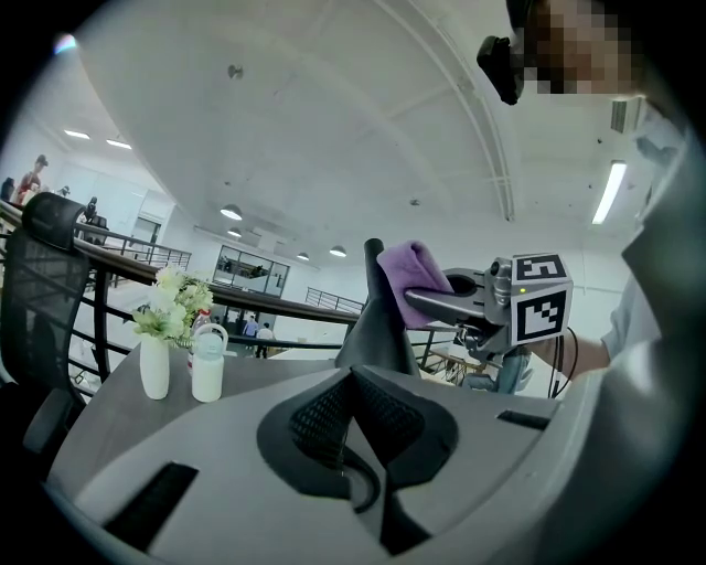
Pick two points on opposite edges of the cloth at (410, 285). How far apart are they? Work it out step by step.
Physical size: about 6.9 cm
Endpoints: (393, 293), (442, 272)
Apparent size = sqrt((442 - 393)^2 + (293 - 272)^2) = 53 px
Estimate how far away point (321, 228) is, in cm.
541.2
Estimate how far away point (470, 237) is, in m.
3.10
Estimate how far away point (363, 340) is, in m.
0.22
